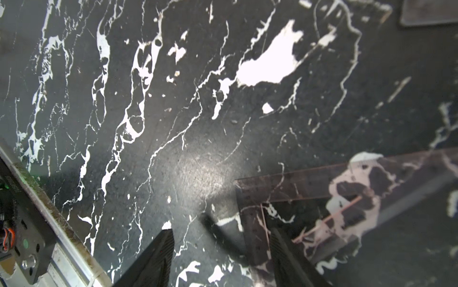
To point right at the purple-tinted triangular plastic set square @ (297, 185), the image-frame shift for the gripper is up.
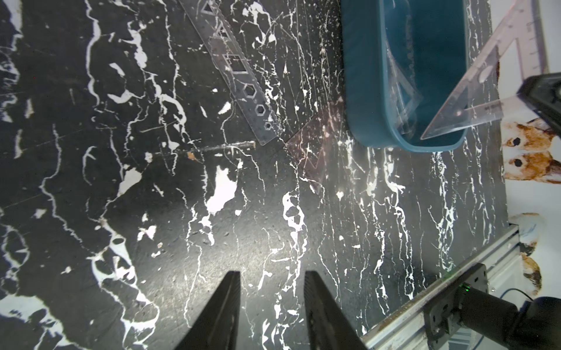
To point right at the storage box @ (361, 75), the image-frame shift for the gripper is up.
